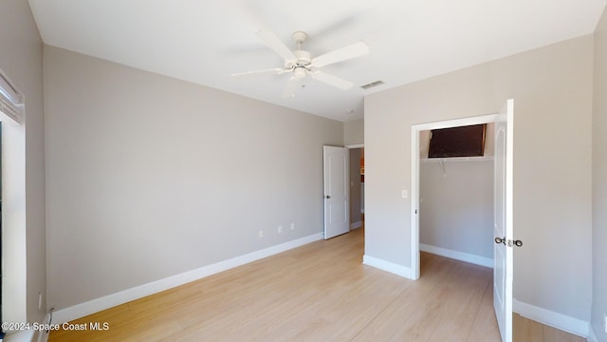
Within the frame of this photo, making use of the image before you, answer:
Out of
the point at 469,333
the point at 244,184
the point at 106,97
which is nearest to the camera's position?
the point at 469,333

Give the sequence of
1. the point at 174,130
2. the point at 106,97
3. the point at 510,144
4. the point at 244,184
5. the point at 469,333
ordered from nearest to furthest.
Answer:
the point at 510,144 → the point at 469,333 → the point at 106,97 → the point at 174,130 → the point at 244,184

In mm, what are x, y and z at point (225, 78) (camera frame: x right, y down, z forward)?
(-1014, -1198, 3082)

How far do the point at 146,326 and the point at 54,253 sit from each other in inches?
44.4

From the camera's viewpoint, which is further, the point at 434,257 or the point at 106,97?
the point at 434,257

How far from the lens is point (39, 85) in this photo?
2.08m

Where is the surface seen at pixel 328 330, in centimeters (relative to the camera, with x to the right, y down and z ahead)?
(23, 148, 222)

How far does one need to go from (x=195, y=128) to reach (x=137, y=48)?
111cm

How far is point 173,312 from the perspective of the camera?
251 cm

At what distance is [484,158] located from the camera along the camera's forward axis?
3.52m

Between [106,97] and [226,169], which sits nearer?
[106,97]

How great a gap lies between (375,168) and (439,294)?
5.78 ft

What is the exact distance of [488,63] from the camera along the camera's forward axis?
2617mm

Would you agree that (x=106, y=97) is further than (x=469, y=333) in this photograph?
Yes

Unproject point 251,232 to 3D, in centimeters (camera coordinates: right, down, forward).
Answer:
(-85, 100, 389)

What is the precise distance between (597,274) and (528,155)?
3.61 feet

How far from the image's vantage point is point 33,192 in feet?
6.10

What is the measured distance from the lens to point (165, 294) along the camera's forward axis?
2.87 metres

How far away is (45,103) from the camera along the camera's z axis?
7.34ft

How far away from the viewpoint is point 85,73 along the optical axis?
245 cm

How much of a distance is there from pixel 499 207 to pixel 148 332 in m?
3.47

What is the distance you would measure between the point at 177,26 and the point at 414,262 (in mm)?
3723

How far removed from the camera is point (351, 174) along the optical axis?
19.9ft
